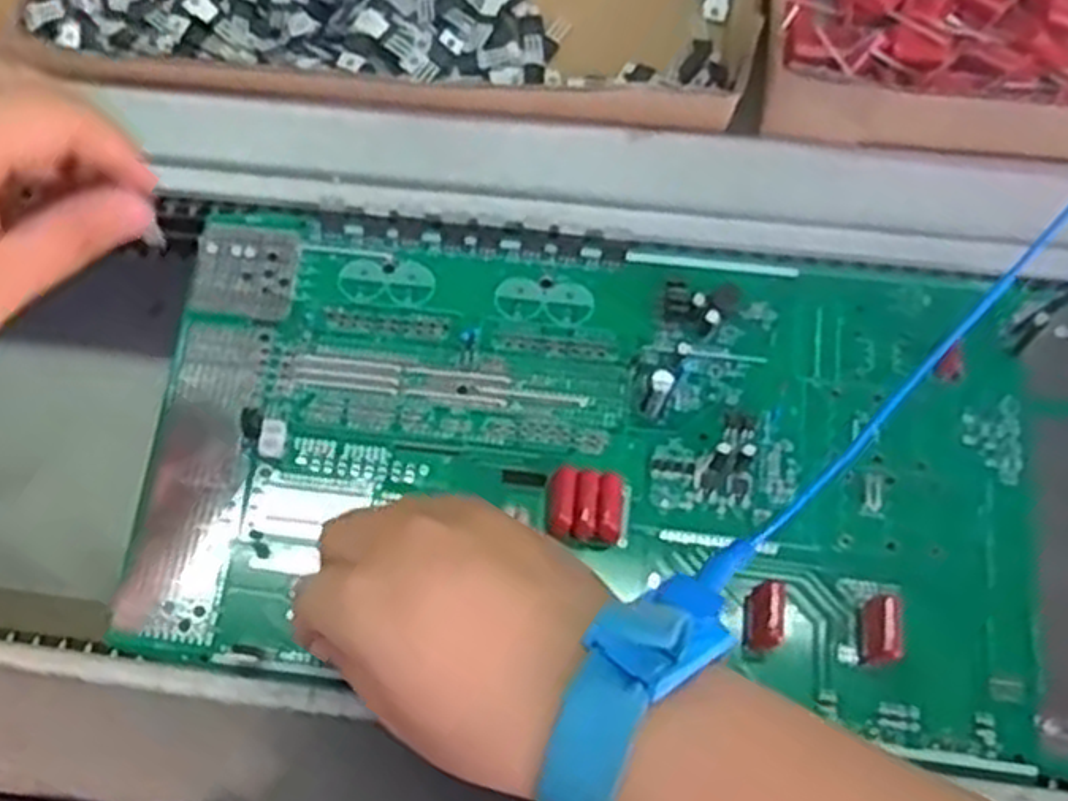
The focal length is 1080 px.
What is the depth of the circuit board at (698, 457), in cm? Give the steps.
Endpoints: (149, 445), (1029, 569)
Actual size ≈ 31.7 cm
Size in pixels = √((1029 - 149)² + (569 - 445)²) = 889 px
Depth = focal length · actual size / size in pixels = 1080 · 31.7 / 889 = 38.5 cm
